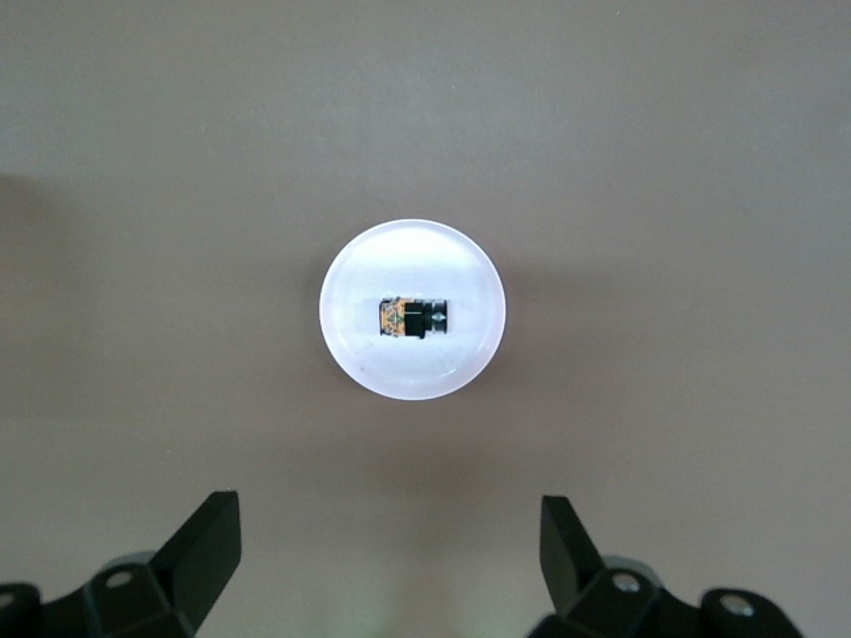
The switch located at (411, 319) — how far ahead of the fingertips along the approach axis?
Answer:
approx. 0.342 meters
